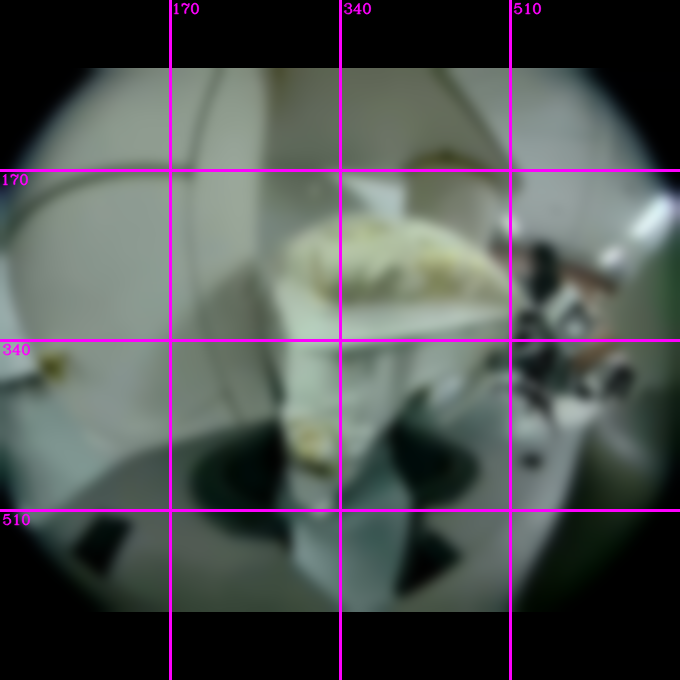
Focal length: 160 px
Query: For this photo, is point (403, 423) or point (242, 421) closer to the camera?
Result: point (403, 423)
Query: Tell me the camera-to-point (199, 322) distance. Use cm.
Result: 12.9 cm
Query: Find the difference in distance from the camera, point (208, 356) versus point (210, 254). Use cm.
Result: 2.5 cm
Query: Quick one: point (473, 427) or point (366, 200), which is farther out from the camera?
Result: point (366, 200)
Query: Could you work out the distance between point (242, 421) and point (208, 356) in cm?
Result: 13.3 cm
